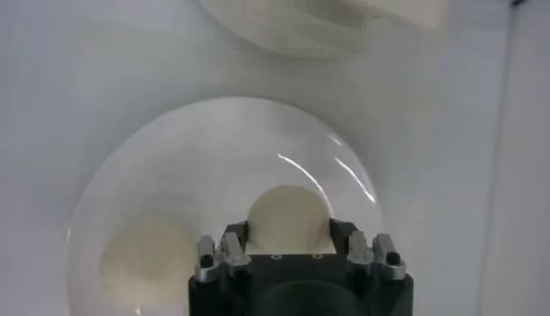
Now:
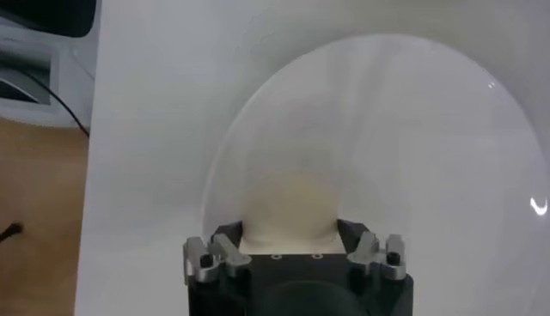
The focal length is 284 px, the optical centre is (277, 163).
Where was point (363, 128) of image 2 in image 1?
[223, 174]
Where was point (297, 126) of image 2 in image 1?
[160, 175]
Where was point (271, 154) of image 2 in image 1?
[136, 199]
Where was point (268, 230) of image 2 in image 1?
[132, 266]
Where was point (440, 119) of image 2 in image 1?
[293, 166]
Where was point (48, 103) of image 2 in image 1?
out of view
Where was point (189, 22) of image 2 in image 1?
[61, 82]
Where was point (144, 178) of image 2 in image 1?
[13, 223]
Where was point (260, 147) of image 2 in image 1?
[124, 194]
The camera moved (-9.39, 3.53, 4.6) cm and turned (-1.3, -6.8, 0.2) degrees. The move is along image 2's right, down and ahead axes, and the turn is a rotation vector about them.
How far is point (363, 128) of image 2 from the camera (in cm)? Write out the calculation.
Same point in image 1: (223, 174)
Lens distortion: small
With the camera's turn undone = (223, 174) rotated by (1.3, 6.8, -0.2) degrees = (257, 168)
Shift in x = 257 − 363 = -106 px
Pixels from centre = 257 − 277 = -20 px
Depth = (focal length × move right − pixels from centre × move ahead) ÷ shift = (284 × (-9.39) − (-20) × 4.6) ÷ (-106) = (-2666.76 − (-92)) ÷ (-106) = -2574.76 ÷ (-106) = 24.3 cm
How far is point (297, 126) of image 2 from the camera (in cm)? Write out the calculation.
Same point in image 1: (160, 175)
Lens distortion: small
With the camera's turn undone = (160, 175) rotated by (1.3, 6.8, -0.2) degrees = (198, 169)
Shift in x = 198 − 297 = -99 px
Pixels from centre = 198 − 277 = -79 px
Depth = (focal length × move right − pixels from centre × move ahead) ÷ shift = (284 × (-9.39) − (-79) × 4.6) ÷ (-99) = (-2666.76 − (-363.4)) ÷ (-99) = -2303.36 ÷ (-99) = 23.3 cm
